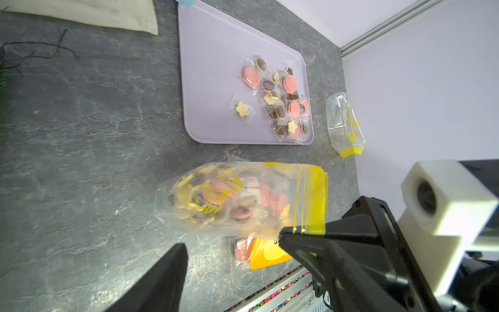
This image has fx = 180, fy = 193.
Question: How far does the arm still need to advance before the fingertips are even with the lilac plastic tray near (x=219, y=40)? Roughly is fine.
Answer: It's 15 in.

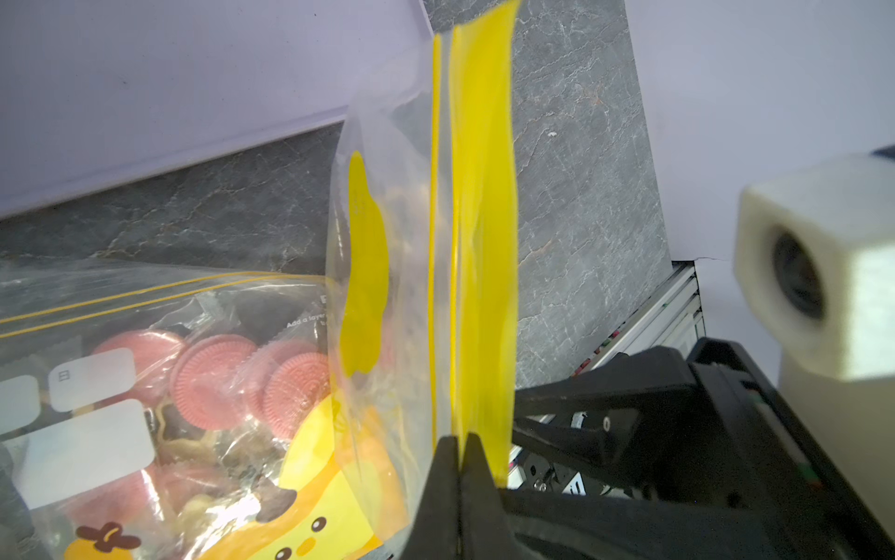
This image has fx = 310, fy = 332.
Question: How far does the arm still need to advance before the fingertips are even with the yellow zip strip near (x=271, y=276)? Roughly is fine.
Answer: It's 4 in.

